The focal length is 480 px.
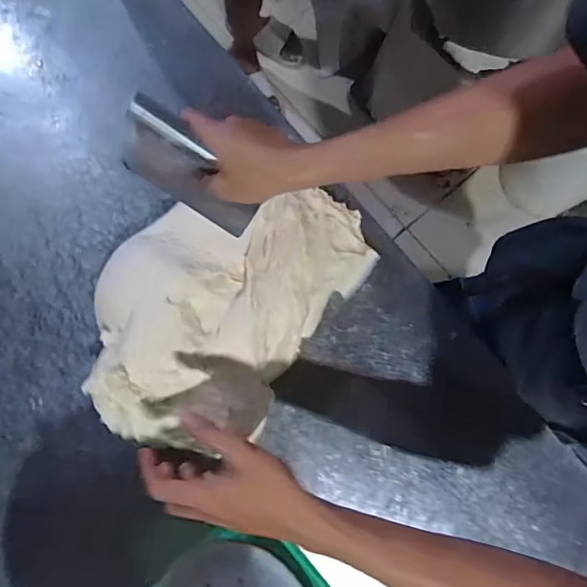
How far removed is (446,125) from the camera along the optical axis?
0.381 meters

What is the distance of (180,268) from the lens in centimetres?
53.0

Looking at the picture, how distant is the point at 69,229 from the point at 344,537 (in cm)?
50.7

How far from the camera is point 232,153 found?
42.1 centimetres

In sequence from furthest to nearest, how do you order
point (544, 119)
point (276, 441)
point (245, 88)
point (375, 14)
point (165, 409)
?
1. point (375, 14)
2. point (245, 88)
3. point (276, 441)
4. point (165, 409)
5. point (544, 119)

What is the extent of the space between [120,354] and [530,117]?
0.451 meters

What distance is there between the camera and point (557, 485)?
58.6 centimetres

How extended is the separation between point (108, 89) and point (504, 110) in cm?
53.1

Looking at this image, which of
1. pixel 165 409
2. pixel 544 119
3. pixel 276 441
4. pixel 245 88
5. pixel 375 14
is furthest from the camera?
pixel 375 14

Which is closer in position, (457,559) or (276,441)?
(457,559)

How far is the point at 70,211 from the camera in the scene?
2.087ft

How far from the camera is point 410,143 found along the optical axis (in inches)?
15.48

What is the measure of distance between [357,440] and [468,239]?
1.075 meters

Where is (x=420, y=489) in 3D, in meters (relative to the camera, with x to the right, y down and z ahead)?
(0.154, 0.237, 0.578)

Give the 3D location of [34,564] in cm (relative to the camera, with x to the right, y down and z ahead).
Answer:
(-30.3, 31.7, 56.0)

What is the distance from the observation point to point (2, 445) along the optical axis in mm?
586

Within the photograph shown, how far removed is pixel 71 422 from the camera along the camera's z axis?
590 mm

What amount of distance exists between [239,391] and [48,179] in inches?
15.55

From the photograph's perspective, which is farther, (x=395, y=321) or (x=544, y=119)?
(x=395, y=321)

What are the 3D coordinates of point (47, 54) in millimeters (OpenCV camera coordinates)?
(-346, -336, 674)

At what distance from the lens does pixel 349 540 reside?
365 mm

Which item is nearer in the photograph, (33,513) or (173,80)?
(33,513)

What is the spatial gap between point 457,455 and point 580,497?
153mm
